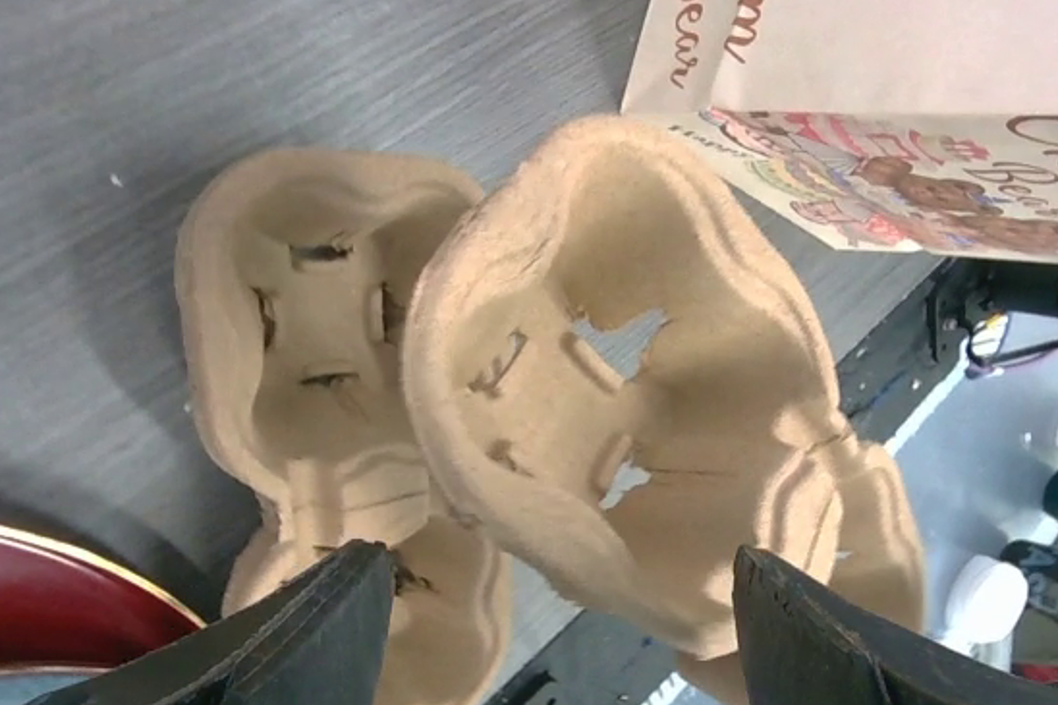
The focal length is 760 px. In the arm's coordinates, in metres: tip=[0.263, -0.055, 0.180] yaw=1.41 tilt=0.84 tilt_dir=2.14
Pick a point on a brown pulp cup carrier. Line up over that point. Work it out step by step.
Brown pulp cup carrier: pixel (307, 246)
Spot straight below the gripper: (559, 556)
Gap right in the image ≈ 0.015 m, after correcting for the viewing angle (in raw pixels, the point is left of the landing spot)
Gap up in the image ≈ 0.049 m
Image right, in the arm's axes = (cos(yaw), sin(yaw)) = (cos(1.41), sin(1.41)) = (0.160, 0.987)
Image up, in the arm's axes = (-sin(yaw), cos(yaw)) = (-0.987, 0.160)
Move = gap right × image right + gap up × image up = 0.015 × (0.160, 0.987) + 0.049 × (-0.987, 0.160) = (-0.046, 0.023) m
Goal = tip + move = (0.263, -0.055) + (-0.046, 0.023) = (0.217, -0.032) m
Length of the move = √((-0.046)² + 0.023²) = 0.051 m
Lined up before moving (within 0.02 m)? 0.051 ≥ 0.02, so no
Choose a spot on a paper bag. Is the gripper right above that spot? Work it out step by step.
Paper bag: pixel (993, 126)
Spot straight below the gripper: (559, 556)
Gap right in the image ≈ 0.180 m
Gap up in the image ≈ 0.087 m
Image right, in the arm's axes = (cos(yaw), sin(yaw)) = (cos(1.41), sin(1.41)) = (0.160, 0.987)
Image up, in the arm's axes = (-sin(yaw), cos(yaw)) = (-0.987, 0.160)
Move = gap right × image right + gap up × image up = 0.180 × (0.160, 0.987) + 0.087 × (-0.987, 0.160) = (-0.057, 0.192) m
Goal = tip + move = (0.263, -0.055) + (-0.057, 0.192) = (0.206, 0.137) m
Length of the move = √((-0.057)² + 0.192²) = 0.200 m
Lined up (within 0.02 m)? 0.200 ≥ 0.02, so no
